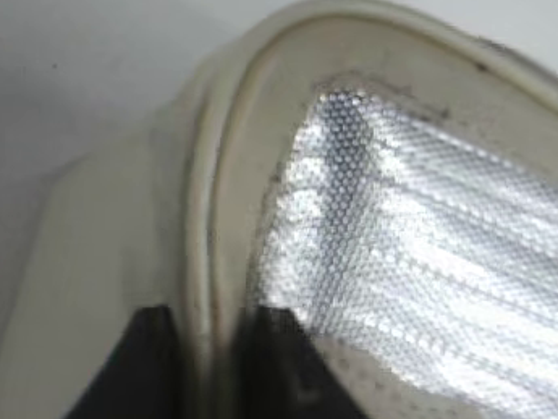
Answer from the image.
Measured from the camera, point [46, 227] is 22.8 centimeters away.
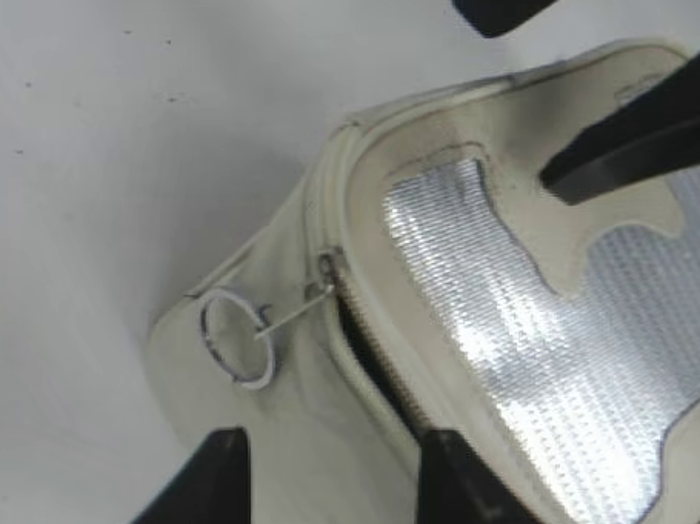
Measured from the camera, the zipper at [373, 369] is 18.0 centimeters away.
